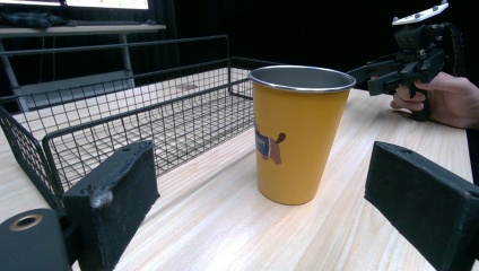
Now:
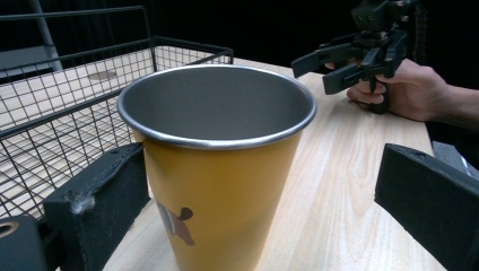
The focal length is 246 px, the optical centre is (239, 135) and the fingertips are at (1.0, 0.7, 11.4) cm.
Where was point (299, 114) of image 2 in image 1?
[343, 83]
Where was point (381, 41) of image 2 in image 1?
[419, 56]
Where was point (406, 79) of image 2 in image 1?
[442, 87]
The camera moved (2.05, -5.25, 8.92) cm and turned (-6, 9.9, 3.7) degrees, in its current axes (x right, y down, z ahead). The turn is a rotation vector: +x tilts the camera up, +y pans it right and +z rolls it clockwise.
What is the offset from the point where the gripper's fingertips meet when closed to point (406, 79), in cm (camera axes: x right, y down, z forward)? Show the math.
In image 1: (442, 87)
Lens distortion: small, but there's too little parallax to triangulate reliably
Estimated depth ≈ 28.8 cm
Right of the camera ≈ 19.7 cm
Down from the camera ≈ -6.6 cm
From the fingertips = (right, down, depth) - fingertips = (19.7, -6.6, 28.8) - (1.0, 0.7, 11.4) = (18.7, -7.3, 17.4) cm
Between the fingers? no
